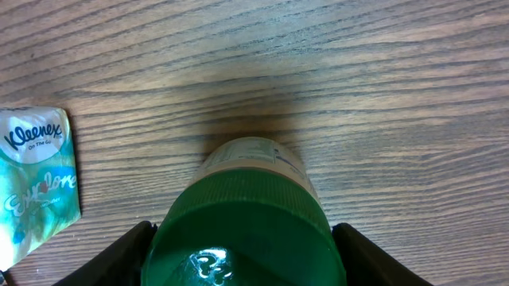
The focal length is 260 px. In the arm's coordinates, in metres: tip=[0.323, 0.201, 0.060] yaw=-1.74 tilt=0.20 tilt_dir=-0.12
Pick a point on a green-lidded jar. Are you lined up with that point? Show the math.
Green-lidded jar: at (242, 234)
Where the gripper would land: (251, 236)
Error right in the picture ≈ -0.002 m
Error up in the picture ≈ 0.015 m
Picture right, in the arm's axes = (cos(yaw), sin(yaw)) = (cos(-1.74), sin(-1.74)) = (-0.168, -0.986)
Picture up, in the arm's axes = (-sin(yaw), cos(yaw)) = (0.986, -0.168)
Move = error right × picture right + error up × picture up = -0.002 × (-0.168, -0.986) + 0.015 × (0.986, -0.168) = (0.015, -0.001) m
Goal = tip + move = (0.323, 0.201) + (0.015, -0.001) = (0.338, 0.200) m
Length of the move = √(0.015² + (-0.001)²) = 0.015 m
Lined up (within 0.02 m)? 0.015 < 0.02, so yes
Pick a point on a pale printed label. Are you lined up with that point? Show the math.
Pale printed label: at (250, 152)
Where the gripper would land: (251, 236)
Error right in the picture ≈ -0.001 m
Error up in the picture ≈ 0.025 m
Picture right, in the arm's axes = (cos(yaw), sin(yaw)) = (cos(-1.74), sin(-1.74)) = (-0.168, -0.986)
Picture up, in the arm's axes = (-sin(yaw), cos(yaw)) = (0.986, -0.168)
Move = error right × picture right + error up × picture up = -0.001 × (-0.168, -0.986) + 0.025 × (0.986, -0.168) = (0.025, -0.003) m
Goal = tip + move = (0.323, 0.201) + (0.025, -0.003) = (0.348, 0.198) m
Length of the move = √(0.025² + (-0.003)²) = 0.025 m
Lined up (within 0.02 m)? 0.025 ≥ 0.02, so no
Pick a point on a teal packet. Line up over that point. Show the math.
Teal packet: at (40, 206)
Where the gripper would land: (251, 236)
Error right in the picture ≈ -0.114 m
Error up in the picture ≈ -0.009 m (measured in the arm's xy plane; from this camera angle, the point appears above the landing spot)
Picture right, in the arm's axes = (cos(yaw), sin(yaw)) = (cos(-1.74), sin(-1.74)) = (-0.168, -0.986)
Picture up, in the arm's axes = (-sin(yaw), cos(yaw)) = (0.986, -0.168)
Move = error right × picture right + error up × picture up = -0.114 × (-0.168, -0.986) + (-0.009) × (0.986, -0.168) = (0.010, 0.114) m
Goal = tip + move = (0.323, 0.201) + (0.010, 0.114) = (0.333, 0.315) m
Length of the move = √(0.010² + 0.114²) = 0.114 m
Lined up already (within 0.02 m)? 0.114 ≥ 0.02, so no
